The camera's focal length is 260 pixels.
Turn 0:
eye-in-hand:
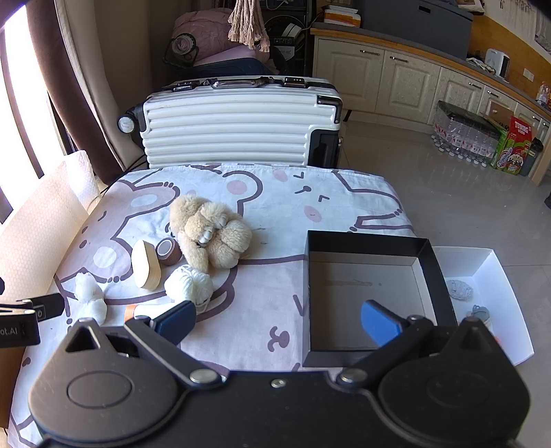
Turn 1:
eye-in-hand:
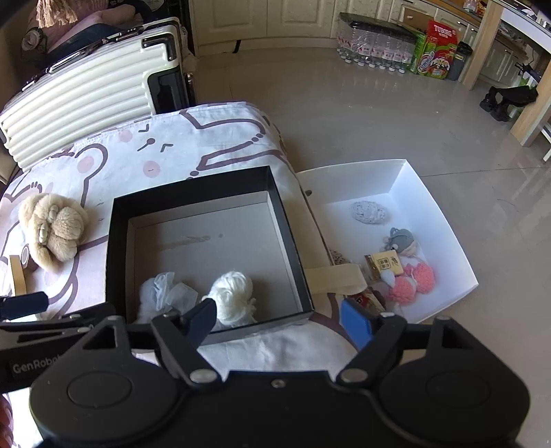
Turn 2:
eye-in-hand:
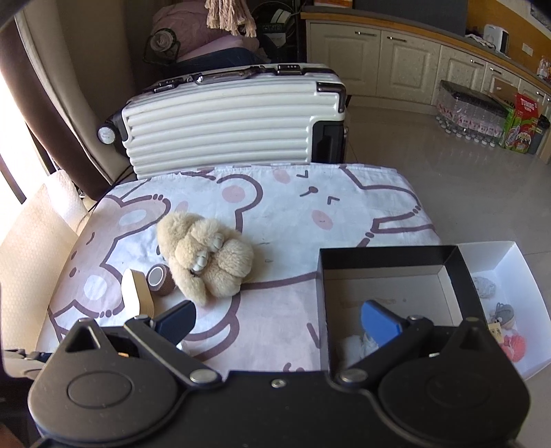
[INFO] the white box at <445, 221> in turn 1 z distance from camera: 41.9 cm
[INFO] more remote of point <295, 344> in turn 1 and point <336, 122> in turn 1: point <336, 122> in turn 1
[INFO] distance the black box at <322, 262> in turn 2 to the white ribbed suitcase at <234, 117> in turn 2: 33.2 cm
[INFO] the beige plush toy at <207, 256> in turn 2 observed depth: 31.2 cm
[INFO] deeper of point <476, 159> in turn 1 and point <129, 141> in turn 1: point <476, 159> in turn 1
